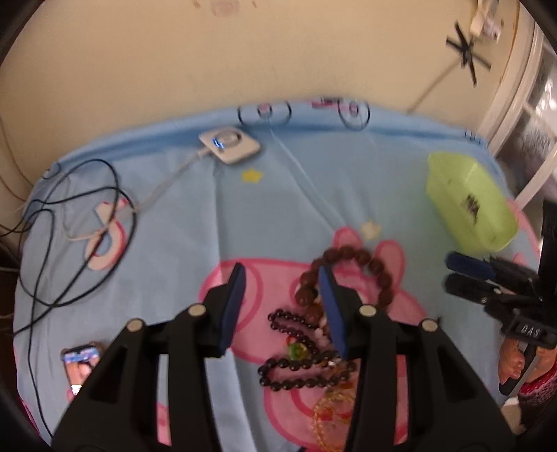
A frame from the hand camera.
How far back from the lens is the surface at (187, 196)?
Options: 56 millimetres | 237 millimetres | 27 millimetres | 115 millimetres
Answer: 237 millimetres
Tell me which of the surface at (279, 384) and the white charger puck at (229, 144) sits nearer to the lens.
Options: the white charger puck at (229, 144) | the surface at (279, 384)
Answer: the surface at (279, 384)
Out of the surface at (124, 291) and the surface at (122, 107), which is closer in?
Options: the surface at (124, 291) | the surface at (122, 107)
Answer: the surface at (124, 291)
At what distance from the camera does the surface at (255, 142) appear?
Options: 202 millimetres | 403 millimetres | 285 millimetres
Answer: 285 millimetres
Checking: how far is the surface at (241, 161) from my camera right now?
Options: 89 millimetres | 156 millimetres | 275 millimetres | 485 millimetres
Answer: 275 millimetres
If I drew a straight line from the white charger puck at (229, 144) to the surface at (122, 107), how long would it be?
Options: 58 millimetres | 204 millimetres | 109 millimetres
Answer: 204 millimetres
